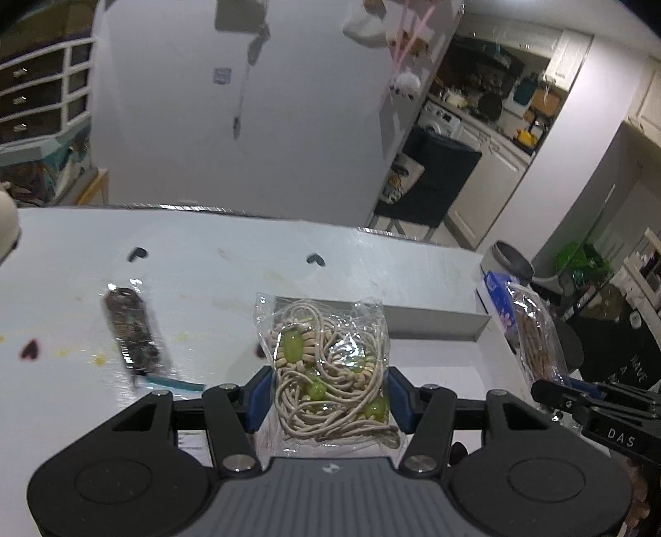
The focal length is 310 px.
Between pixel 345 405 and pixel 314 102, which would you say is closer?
pixel 345 405

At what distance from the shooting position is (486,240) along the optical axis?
6.350 feet

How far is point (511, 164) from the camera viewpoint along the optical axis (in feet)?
5.470

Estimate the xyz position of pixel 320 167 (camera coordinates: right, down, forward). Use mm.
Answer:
(-32, -497, 1065)

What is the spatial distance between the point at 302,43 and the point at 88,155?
83.7 cm

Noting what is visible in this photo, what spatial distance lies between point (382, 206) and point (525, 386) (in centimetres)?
109.4

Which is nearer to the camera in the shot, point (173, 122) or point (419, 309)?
point (419, 309)

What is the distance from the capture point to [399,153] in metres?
1.116

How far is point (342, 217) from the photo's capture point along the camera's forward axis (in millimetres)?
1260

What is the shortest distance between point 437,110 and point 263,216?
2.760 meters

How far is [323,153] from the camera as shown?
1.025m

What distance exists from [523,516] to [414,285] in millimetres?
467

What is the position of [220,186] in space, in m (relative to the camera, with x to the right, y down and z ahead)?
(-0.405, -0.428, 1.041)

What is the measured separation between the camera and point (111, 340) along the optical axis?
0.907 ft

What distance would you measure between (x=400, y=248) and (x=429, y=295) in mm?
113

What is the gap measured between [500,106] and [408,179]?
6.771ft

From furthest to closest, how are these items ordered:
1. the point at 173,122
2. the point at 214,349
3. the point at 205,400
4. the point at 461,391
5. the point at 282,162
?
the point at 282,162, the point at 173,122, the point at 461,391, the point at 214,349, the point at 205,400

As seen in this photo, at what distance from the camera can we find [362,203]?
122.3 centimetres

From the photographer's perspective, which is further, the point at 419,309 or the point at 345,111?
the point at 345,111

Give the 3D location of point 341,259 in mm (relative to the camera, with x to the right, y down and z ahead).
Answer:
(19, -66, 478)

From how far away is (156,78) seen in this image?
0.676 m

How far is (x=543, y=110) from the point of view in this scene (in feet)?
4.556

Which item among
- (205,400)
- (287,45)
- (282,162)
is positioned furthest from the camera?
(282,162)
